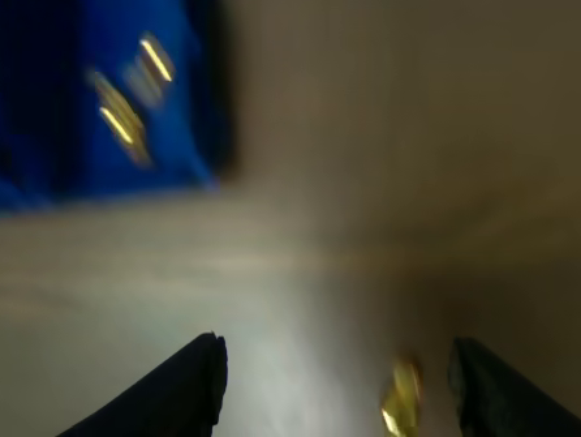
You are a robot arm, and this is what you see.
Query: If the end effector travels 70 millimeters straight along where it's pointed, does it stop short of the tray at [46, 163]? True or false?
Result: true
Query: How far left or right of the fingertips is the tray at [46, 163] in millimeters? No need to be exact. Reply in plain English.
Result: 162 millimeters to the left, roughly.
Query: Alignment to the loose gold candy at [400, 391], two components please: lateral and vertical. In millimeters, please. No need to be exact. Reply in plain English.
Result: Jog 31 millimeters to the right and 137 millimeters down.
Query: Is the gripper going to be short of the loose gold candy at [400, 391] even after moving 200 millimeters in the direction it points? True or false?
Result: false
